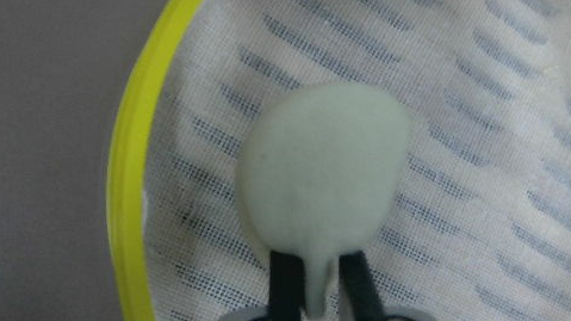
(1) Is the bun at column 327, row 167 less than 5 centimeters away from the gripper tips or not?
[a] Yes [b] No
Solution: [a] Yes
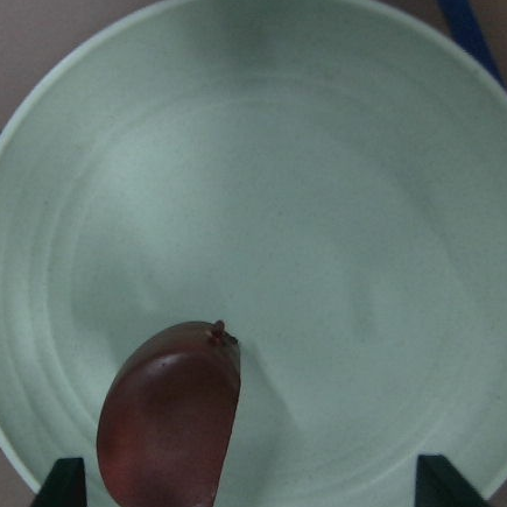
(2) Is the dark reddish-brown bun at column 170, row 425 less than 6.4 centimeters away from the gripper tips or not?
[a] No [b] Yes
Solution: [b] Yes
